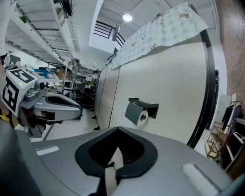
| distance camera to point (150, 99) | 0.435 m |
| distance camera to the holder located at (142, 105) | 0.356 m |
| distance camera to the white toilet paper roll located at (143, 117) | 0.391 m |
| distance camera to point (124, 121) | 0.674 m |
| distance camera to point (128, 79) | 0.696 m |
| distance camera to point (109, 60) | 1.396 m |
